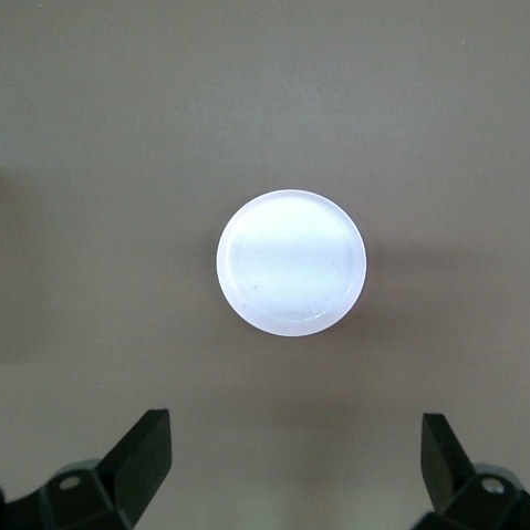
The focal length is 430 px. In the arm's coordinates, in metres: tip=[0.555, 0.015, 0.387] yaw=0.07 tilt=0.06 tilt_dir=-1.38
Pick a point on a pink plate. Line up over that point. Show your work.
Pink plate: at (290, 262)
Spot straight below the gripper: (314, 260)
Offset right in the image ~ -0.030 m
Offset up in the image ~ -0.003 m
Image right, in the arm's axes = (cos(yaw), sin(yaw)) = (cos(0.07), sin(0.07)) = (0.998, 0.070)
Image up, in the arm's axes = (-sin(yaw), cos(yaw)) = (-0.070, 0.998)
Move = offset right * image right + offset up * image up = -0.030 * (0.998, 0.070) + (-0.003) * (-0.070, 0.998) = (-0.030, -0.005) m
Target = tip + move = (0.555, 0.015) + (-0.030, -0.005) = (0.525, 0.010) m
Distance to move = sqrt((-0.030)**2 + (-0.005)**2) = 0.030 m
Lined up to begin with (within 0.02 m)? 0.030 >= 0.02, so no
